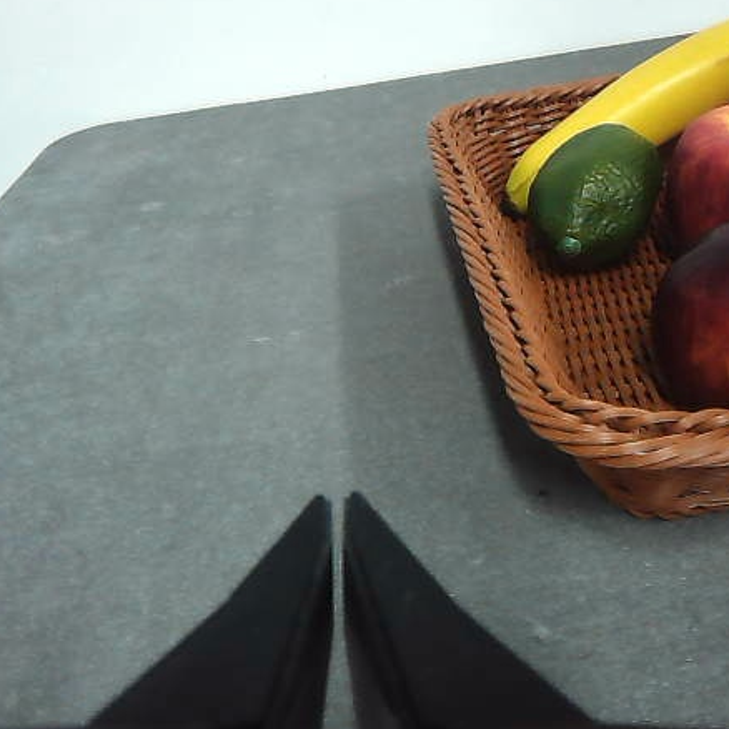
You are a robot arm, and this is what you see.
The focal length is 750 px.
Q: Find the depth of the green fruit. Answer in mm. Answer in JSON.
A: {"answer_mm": 334}
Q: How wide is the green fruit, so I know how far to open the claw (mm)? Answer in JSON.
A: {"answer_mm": 53}
